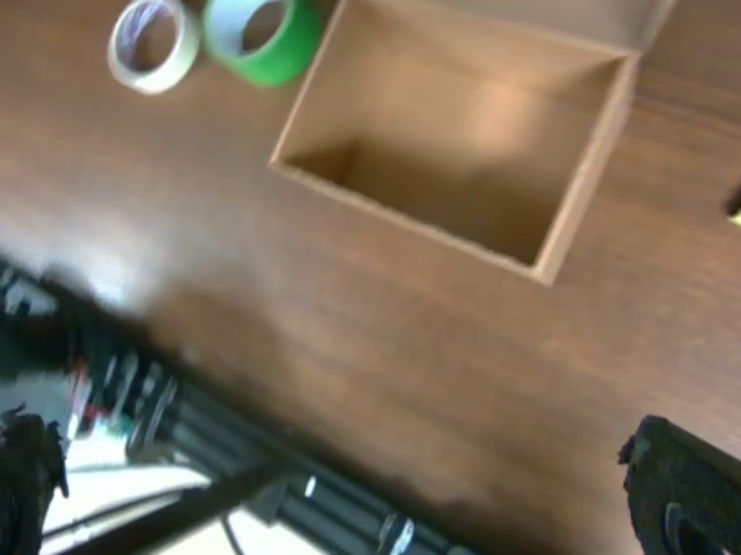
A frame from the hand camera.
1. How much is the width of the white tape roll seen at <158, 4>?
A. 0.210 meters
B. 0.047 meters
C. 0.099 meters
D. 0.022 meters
C
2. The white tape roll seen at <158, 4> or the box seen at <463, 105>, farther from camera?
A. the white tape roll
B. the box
A
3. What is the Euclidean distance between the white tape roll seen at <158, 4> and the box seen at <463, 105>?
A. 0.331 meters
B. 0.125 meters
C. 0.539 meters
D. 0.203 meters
A
